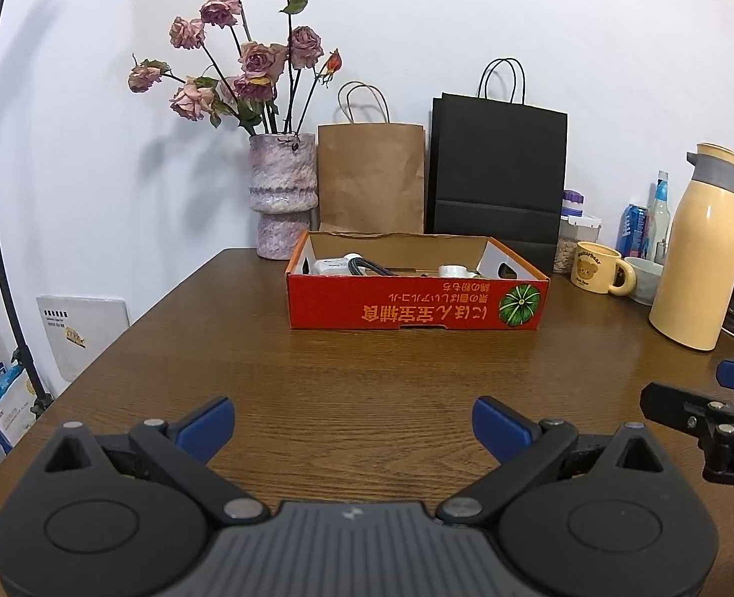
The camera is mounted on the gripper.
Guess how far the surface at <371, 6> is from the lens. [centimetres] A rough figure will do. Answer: Depth: 60 cm.
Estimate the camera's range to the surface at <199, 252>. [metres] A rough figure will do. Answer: Close to 0.82 m.
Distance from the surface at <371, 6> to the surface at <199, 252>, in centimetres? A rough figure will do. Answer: Around 68 cm.
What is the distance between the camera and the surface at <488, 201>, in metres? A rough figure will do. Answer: I'd estimate 0.65 m.
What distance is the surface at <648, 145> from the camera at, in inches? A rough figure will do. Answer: The depth is 27 in.
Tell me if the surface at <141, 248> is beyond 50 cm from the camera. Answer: yes
